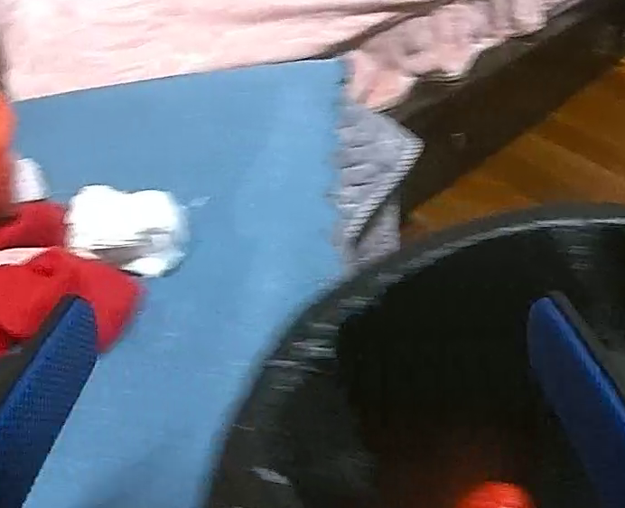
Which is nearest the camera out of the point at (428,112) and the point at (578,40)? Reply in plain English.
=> The point at (428,112) is closer to the camera.
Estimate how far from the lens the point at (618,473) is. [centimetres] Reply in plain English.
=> Estimated at 7.4 centimeters.
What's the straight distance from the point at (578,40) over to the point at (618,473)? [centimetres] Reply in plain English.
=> About 133.8 centimeters, straight-line.
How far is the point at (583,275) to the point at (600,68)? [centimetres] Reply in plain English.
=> Straight line: 129.6 centimeters.
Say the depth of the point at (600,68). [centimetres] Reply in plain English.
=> Around 130.1 centimeters.
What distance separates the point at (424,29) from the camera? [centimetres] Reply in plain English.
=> Estimated at 86.6 centimeters.
